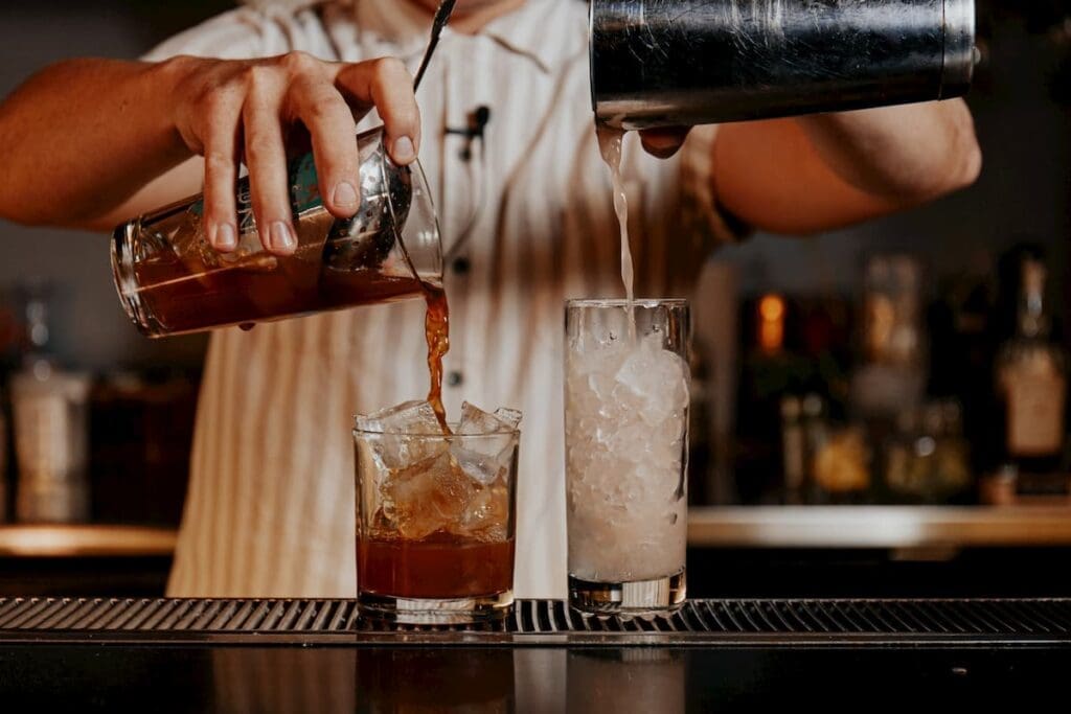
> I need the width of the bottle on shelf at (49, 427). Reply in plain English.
0.07 metres
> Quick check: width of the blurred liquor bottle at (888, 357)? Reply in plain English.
It's about 0.07 metres across.
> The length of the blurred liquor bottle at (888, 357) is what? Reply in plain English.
Probably 0.26 metres.
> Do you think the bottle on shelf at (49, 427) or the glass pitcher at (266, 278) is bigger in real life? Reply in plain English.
That would be the bottle on shelf.
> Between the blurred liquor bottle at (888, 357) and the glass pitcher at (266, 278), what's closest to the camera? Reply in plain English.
Looks like the glass pitcher.
